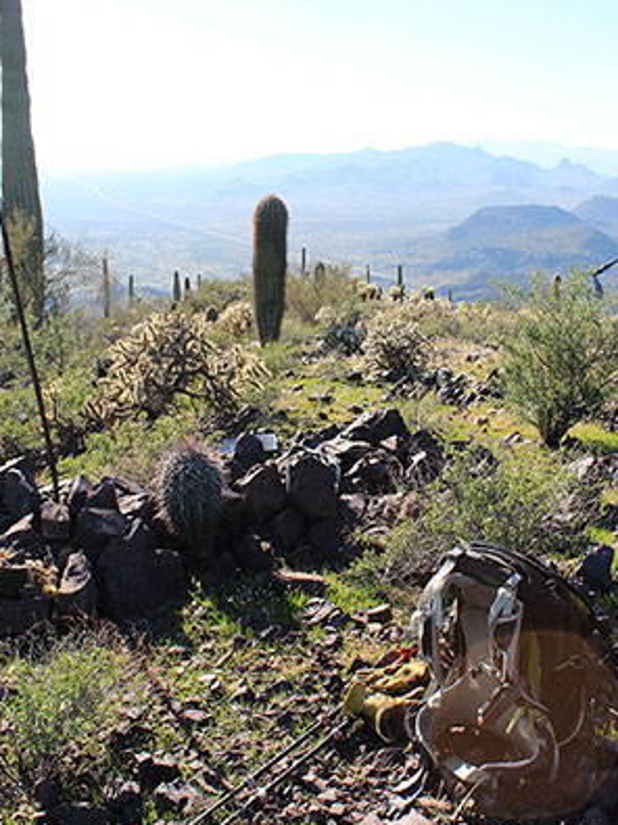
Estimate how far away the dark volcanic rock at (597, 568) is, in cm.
450.8
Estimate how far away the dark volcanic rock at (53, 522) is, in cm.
517.2
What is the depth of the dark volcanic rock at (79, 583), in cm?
462.9
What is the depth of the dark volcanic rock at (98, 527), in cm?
504.7
